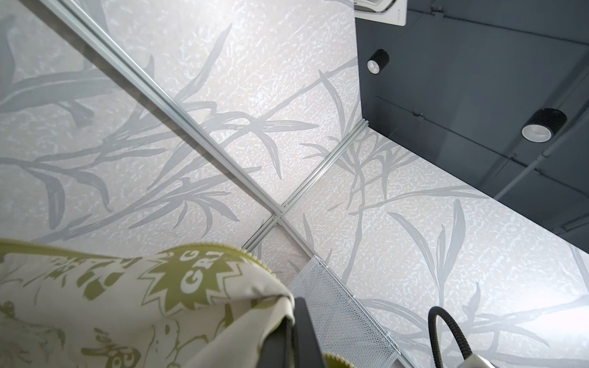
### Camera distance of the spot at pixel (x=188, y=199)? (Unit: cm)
63.6

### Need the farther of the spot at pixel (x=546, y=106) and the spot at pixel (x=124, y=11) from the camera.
spot at pixel (x=546, y=106)

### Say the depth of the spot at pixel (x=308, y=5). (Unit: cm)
54.9

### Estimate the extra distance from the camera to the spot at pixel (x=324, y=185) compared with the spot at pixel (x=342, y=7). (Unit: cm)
36.4

